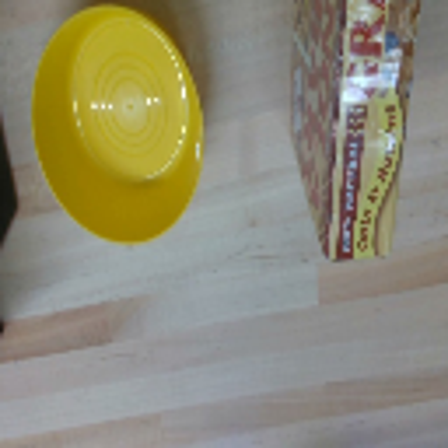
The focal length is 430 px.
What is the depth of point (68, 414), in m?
0.44
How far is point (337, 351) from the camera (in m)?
0.41
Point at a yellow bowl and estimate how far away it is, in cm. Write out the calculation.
Pixel: (117, 117)
Opposite edges: (33, 126), (201, 126)
Apparent size = 201 - 33 = 168 px
Actual size ≈ 12.5 cm
Depth = focal length × actual size / apparent size = 430 × 12.5 / 168 = 32.0 cm
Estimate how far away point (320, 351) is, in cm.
41.4
